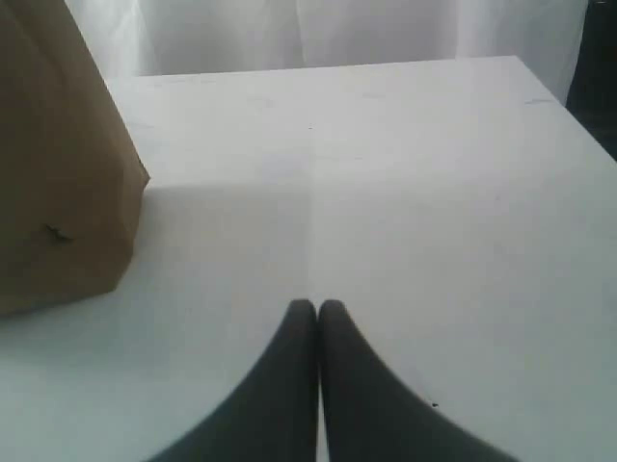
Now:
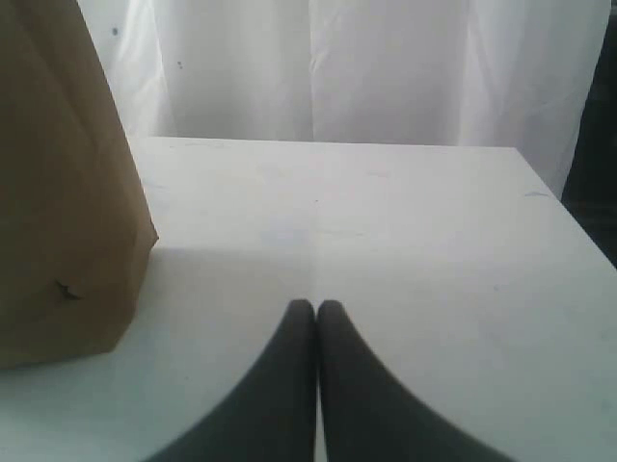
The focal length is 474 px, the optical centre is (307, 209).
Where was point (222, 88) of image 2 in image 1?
[202, 17]
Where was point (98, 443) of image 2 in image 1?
[107, 377]
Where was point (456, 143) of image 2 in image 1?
[454, 56]
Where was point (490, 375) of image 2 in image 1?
[494, 284]
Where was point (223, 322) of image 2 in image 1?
[222, 255]
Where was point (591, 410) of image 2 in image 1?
[598, 310]
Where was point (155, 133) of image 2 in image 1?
[138, 72]
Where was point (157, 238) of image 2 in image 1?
[149, 178]
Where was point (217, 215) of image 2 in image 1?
[208, 150]
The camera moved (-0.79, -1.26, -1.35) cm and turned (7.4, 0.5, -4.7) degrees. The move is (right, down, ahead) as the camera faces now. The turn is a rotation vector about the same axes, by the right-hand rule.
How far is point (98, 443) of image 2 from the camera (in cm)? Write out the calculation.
Match in image 1: (107, 377)
Lens distortion: small
Without the rotation = (107, 377) rotated by (-7.4, -0.5, 4.7) degrees = (75, 432)
Parallax in x = 75 - 98 = -23 px
Pixels from centre = 75 - 307 = -232 px
Depth = (focal length × move right - pixels from centre × move ahead) / parallax = (474 × (-0.79) - (-232) × (-1.35)) / (-23) = (-374.46 - 313.2) / (-23) = -687.66 / (-23) = 29.9 cm
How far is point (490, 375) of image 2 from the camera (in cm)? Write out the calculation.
Match in image 1: (494, 284)
Lens distortion: small
Without the rotation = (494, 284) rotated by (-7.4, -0.5, 4.7) degrees = (486, 364)
Parallax in y = 364 - 375 = -11 px
Pixels from centre = 364 - 209 = 155 px
Depth = (focal length × move down - pixels from centre × move ahead) / parallax = (474 × (-1.26) - 155 × (-1.35)) / (-11) = (-597.24 - (-209.25)) / (-11) = -387.99 / (-11) = 35.3 cm
